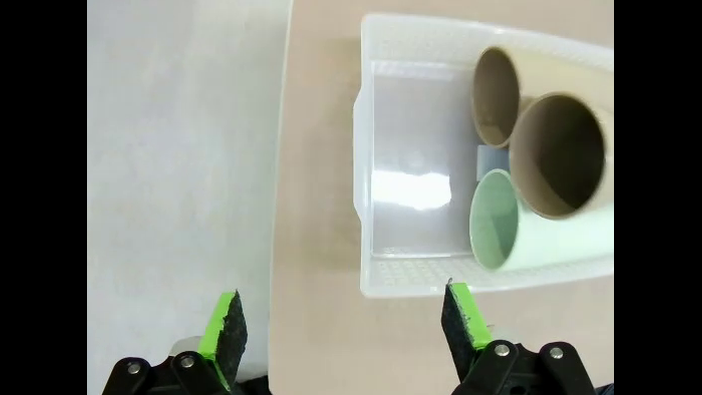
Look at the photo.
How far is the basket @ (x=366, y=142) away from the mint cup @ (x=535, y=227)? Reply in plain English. Going straight from the basket @ (x=366, y=142) to the mint cup @ (x=535, y=227) covers 0.151 m.
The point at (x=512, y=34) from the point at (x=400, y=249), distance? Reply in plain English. The Euclidean distance from the point at (x=512, y=34) to the point at (x=400, y=249) measures 0.221 m.
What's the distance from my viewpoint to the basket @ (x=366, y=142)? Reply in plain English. The distance from the camera to the basket @ (x=366, y=142) comes out to 0.289 m.
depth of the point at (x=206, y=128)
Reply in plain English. The camera is separated from the point at (x=206, y=128) by 1.151 m.
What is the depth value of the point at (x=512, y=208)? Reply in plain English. In this image, the depth of the point at (x=512, y=208) is roughly 0.319 m.
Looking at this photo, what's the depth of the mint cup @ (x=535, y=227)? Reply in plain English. The scene depth at the mint cup @ (x=535, y=227) is 0.258 m.
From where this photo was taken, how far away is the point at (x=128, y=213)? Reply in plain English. The point at (x=128, y=213) has a depth from the camera of 1.155 m.
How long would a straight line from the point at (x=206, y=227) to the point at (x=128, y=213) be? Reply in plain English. The point at (x=206, y=227) and the point at (x=128, y=213) are 0.317 m apart.
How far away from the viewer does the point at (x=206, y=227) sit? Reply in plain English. The photo places the point at (x=206, y=227) at a depth of 1.171 m.
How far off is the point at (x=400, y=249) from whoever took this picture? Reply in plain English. Looking through the camera, the point at (x=400, y=249) is about 0.346 m away.
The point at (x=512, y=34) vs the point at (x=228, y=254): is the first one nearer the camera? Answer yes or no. Yes.
